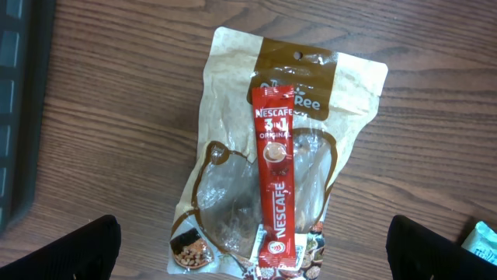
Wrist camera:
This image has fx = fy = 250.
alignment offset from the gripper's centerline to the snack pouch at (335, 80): Right 7.5 cm, up 2.3 cm.
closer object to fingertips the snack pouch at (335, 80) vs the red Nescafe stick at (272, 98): The red Nescafe stick.
